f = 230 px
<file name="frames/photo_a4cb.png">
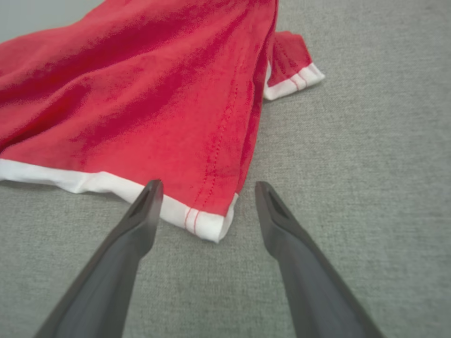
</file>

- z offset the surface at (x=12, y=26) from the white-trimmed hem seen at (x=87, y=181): 55.1 cm.
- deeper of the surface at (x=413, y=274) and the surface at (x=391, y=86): The surface at (x=391, y=86).
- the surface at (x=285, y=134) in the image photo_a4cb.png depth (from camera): 12.7 cm.
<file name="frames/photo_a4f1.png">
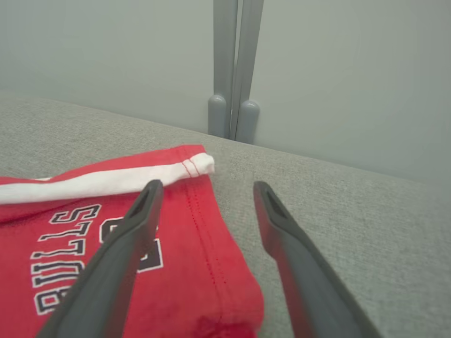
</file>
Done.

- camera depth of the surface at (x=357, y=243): 16.3 cm.
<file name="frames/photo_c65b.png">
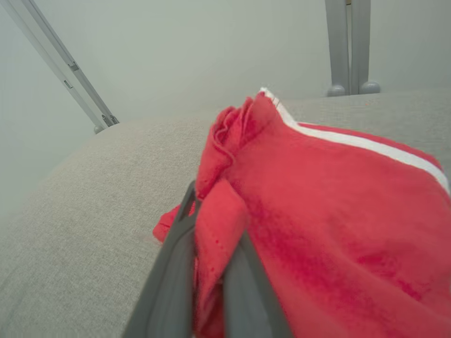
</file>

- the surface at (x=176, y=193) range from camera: 25.8 cm.
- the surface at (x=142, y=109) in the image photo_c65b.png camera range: 95.4 cm.
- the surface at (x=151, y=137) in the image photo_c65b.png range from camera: 40.6 cm.
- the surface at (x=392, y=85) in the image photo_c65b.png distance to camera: 53.3 cm.
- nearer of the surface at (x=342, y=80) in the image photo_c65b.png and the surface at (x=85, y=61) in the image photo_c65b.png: The surface at (x=342, y=80) in the image photo_c65b.png.
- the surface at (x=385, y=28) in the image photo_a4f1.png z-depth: 33.1 cm.
